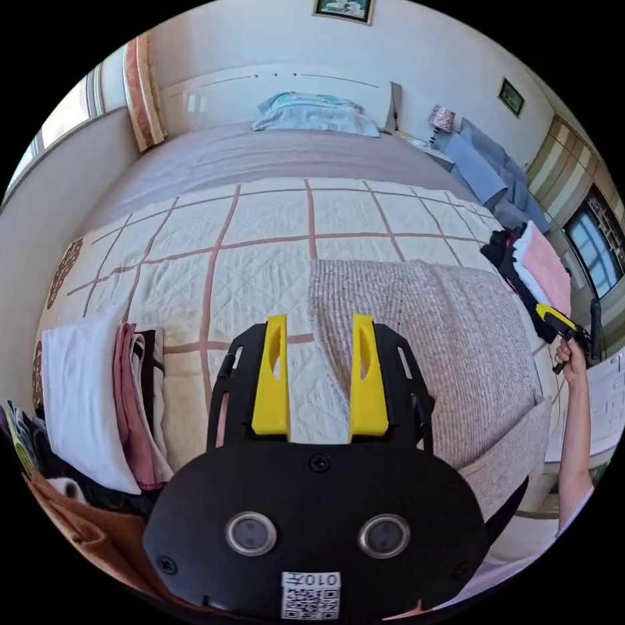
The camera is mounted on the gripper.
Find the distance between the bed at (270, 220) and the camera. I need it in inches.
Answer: 15.3 in
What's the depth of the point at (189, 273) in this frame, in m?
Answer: 0.311 m
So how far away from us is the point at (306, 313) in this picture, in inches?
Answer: 11.6 in
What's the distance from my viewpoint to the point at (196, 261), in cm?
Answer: 32.5 cm
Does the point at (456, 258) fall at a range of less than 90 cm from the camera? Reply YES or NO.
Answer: YES
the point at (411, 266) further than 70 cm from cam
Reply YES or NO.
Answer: NO
